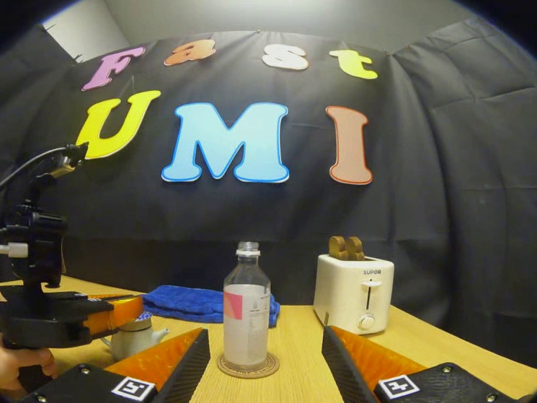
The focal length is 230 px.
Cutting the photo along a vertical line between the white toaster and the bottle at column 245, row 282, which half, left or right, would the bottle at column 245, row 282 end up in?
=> left
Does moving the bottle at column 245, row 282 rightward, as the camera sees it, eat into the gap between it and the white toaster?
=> yes
